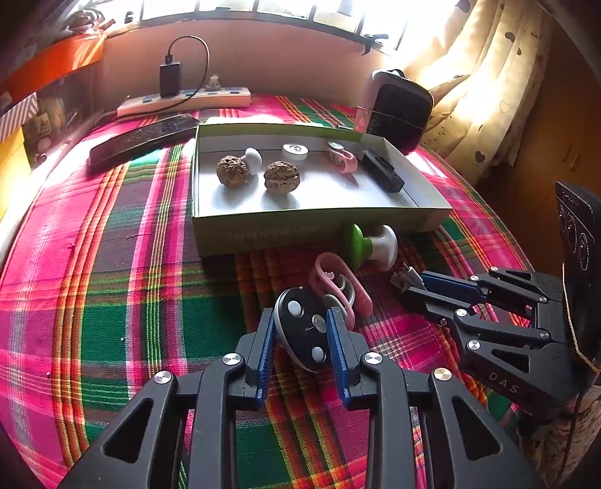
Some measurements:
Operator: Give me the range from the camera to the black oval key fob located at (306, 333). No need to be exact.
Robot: About 105 millimeters
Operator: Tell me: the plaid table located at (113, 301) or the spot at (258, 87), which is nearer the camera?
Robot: The plaid table located at (113, 301)
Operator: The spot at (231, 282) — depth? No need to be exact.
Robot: About 140 millimeters
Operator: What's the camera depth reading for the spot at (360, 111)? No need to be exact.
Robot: About 294 millimeters
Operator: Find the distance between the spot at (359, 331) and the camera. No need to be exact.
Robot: About 138 millimeters
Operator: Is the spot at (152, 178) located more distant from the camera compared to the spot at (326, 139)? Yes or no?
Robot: No
